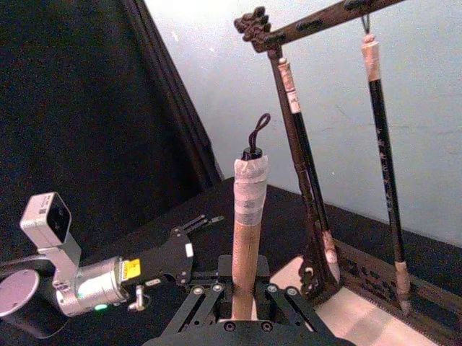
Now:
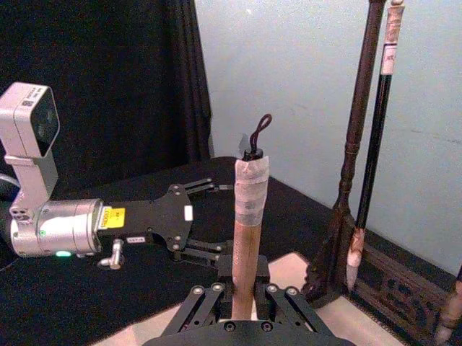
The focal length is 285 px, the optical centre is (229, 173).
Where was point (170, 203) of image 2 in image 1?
[174, 245]
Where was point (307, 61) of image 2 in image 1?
[270, 82]
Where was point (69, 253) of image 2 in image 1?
[105, 305]
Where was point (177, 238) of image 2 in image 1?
[183, 273]
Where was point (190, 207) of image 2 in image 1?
[189, 244]
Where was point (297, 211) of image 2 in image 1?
[300, 215]
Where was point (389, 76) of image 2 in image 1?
[299, 113]
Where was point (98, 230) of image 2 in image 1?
[122, 282]
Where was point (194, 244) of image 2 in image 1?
[198, 275]
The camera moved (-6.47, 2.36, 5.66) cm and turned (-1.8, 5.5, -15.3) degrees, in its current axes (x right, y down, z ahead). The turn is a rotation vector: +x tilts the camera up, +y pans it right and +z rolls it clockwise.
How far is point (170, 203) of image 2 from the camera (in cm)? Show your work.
Match in image 1: (174, 245)
Lens distortion: small
Without the rotation = (174, 245) rotated by (1.8, -5.5, 15.3) degrees = (129, 216)
Parallax in x = 129 - 170 = -41 px
Pixels from centre = 129 - 229 = -100 px
Depth = (focal length · move right - pixels from centre · move ahead) / parallax = (285 · (-6.47) - (-100) · 5.66) / (-41) = (-1843.95 - (-566)) / (-41) = -1277.95 / (-41) = 31.2 cm
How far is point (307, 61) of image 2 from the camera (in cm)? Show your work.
Match in image 1: (270, 82)
Lens distortion: small
Without the rotation = (270, 82) rotated by (1.8, -5.5, 15.3) degrees = (267, 84)
Parallax in x = 267 - 307 = -40 px
Pixels from centre = 267 - 229 = 38 px
Depth = (focal length · move right - pixels from centre · move ahead) / parallax = (285 · (-6.47) - 38 · 5.66) / (-40) = (-1843.95 - 215.08) / (-40) = -2059.03 / (-40) = 51.5 cm
